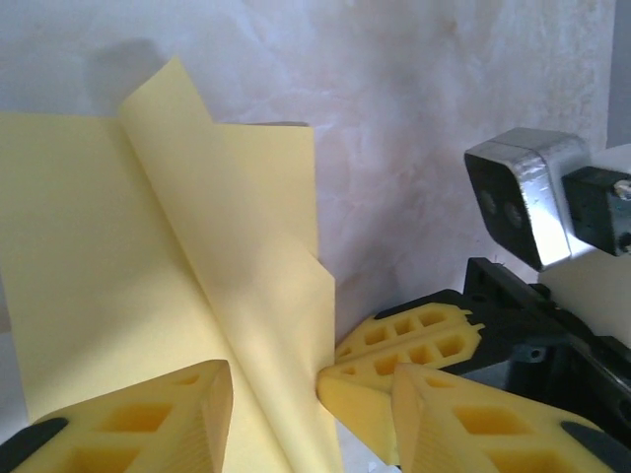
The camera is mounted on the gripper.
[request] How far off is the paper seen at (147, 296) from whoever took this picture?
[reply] Approximately 11.0 cm.
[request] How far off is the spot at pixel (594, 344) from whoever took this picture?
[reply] Approximately 12.9 cm.
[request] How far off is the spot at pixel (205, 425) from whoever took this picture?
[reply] Approximately 7.3 cm.
